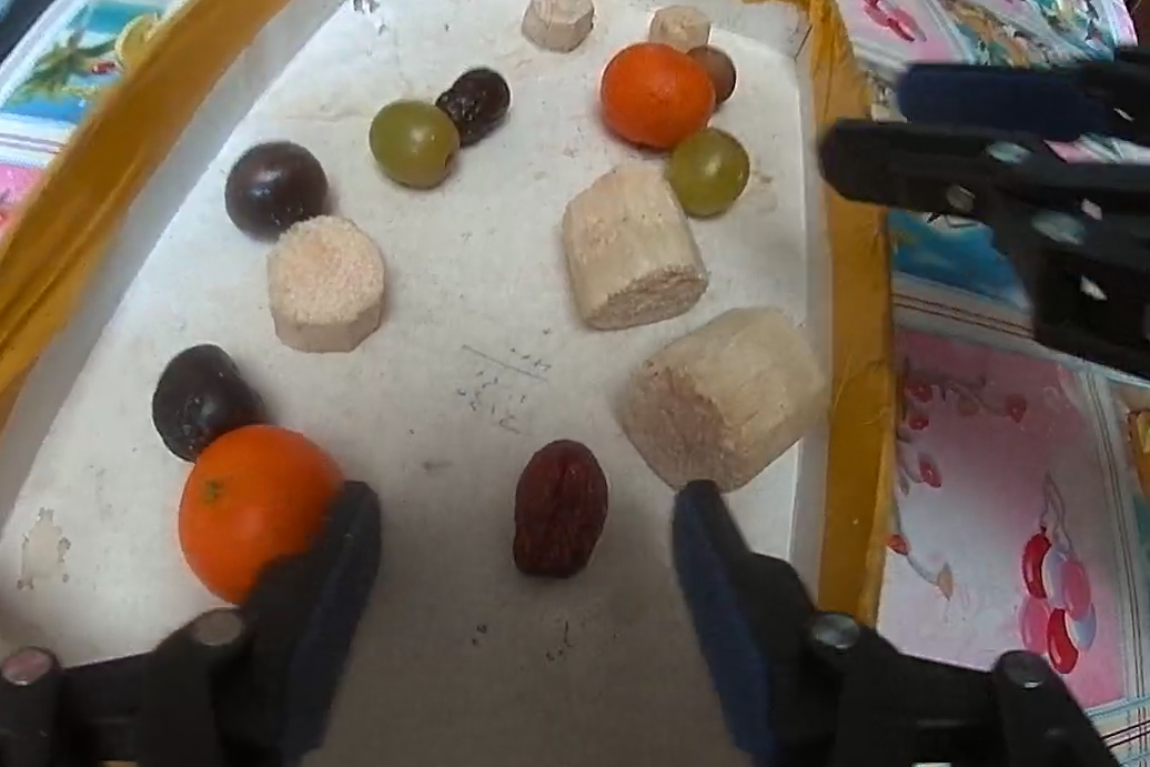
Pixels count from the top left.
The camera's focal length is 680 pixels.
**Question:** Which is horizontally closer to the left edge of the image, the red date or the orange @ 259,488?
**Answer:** the orange

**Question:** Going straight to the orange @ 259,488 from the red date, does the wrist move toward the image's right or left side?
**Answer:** left

